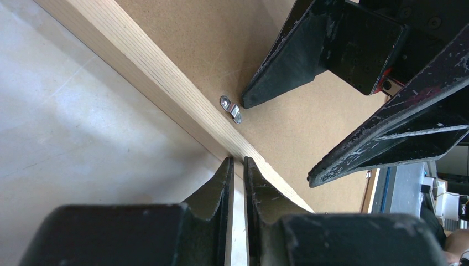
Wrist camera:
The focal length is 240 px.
### Which way is the brown backing board at (x=214, y=34) from the fingertips, left or right, and how far, in cm?
1.5 cm left.

### The small metal clip at (x=230, y=107) sideways from the fingers: how far, in cm?
0.5 cm left.

### how far is the brown backing board at (x=214, y=34) in front of gripper along the direction its pointing
A) 5.8 cm
B) 2.8 cm
A) 5.8 cm

### In the direction the gripper is pointing, how far off is the small metal clip at (x=230, y=107), in cm?
3.0 cm.

